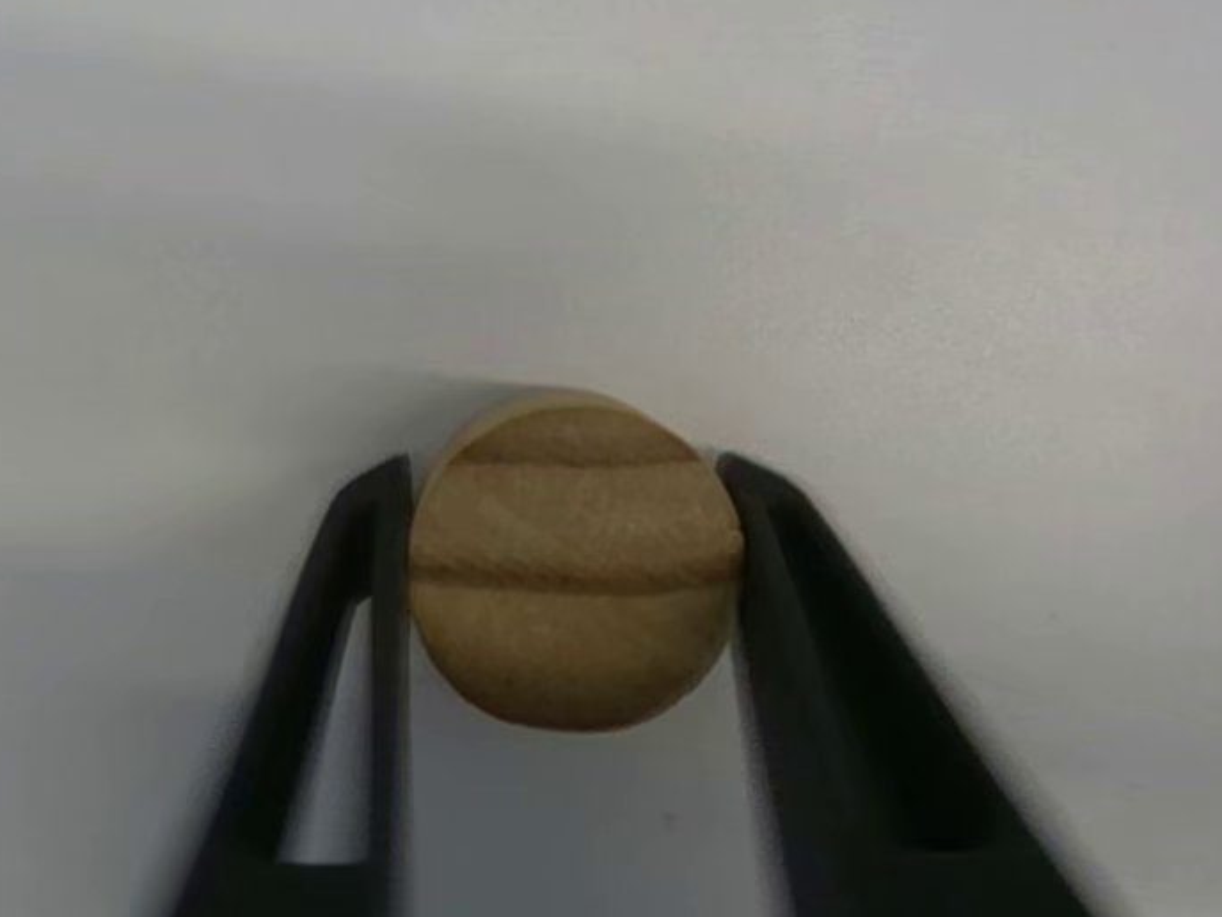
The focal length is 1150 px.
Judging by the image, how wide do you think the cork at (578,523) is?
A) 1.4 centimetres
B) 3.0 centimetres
B
